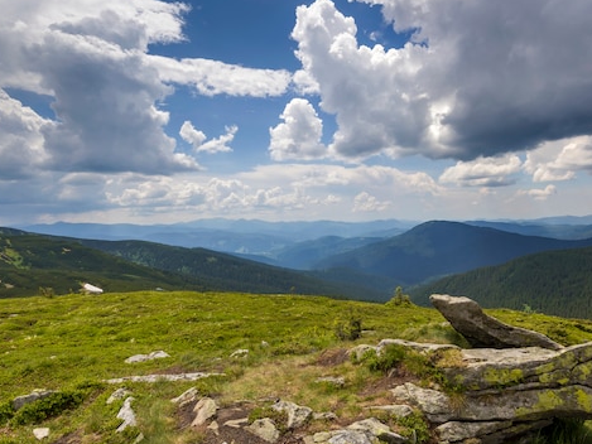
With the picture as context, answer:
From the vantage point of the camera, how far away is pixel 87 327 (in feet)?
132

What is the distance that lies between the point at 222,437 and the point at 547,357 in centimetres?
1263

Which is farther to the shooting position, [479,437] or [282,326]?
[282,326]

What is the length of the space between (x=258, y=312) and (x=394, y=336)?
2494cm

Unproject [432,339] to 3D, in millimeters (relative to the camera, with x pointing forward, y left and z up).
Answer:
(19415, -7886, -6875)

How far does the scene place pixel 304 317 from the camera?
44153mm

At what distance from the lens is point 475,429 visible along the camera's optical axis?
481 inches

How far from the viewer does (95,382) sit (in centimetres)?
2109

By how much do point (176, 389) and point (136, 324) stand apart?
79.4 feet

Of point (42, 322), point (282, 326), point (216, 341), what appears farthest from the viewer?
point (42, 322)

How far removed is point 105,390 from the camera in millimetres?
20239

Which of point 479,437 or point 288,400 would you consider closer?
point 479,437

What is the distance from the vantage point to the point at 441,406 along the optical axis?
12767 mm

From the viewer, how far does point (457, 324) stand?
18.0 metres

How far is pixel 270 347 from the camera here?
27.3m

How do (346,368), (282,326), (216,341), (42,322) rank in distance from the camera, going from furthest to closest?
(42,322) → (282,326) → (216,341) → (346,368)

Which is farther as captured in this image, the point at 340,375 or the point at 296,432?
the point at 340,375

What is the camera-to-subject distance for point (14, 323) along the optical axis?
43145mm

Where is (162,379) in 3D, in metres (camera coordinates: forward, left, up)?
(20.93, 7.35, -8.96)

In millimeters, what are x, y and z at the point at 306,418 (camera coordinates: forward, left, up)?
(13006, -455, -7266)

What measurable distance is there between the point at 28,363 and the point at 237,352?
554 inches

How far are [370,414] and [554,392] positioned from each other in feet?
23.4

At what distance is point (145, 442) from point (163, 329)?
2628 cm
